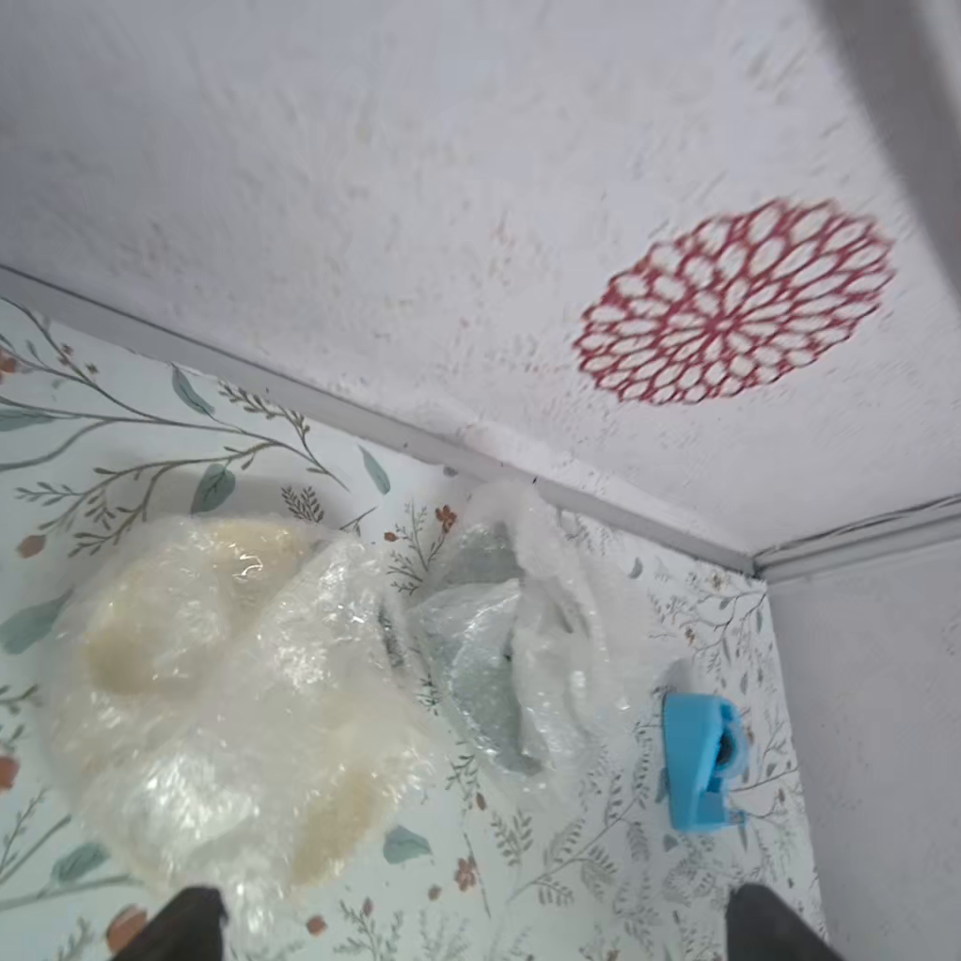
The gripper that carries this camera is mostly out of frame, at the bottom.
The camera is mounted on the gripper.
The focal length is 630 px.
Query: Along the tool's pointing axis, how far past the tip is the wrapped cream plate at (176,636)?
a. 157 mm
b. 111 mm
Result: a. 157 mm
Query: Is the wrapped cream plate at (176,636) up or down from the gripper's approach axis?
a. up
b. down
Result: b. down
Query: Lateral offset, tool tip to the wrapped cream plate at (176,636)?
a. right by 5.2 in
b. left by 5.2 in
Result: b. left by 5.2 in
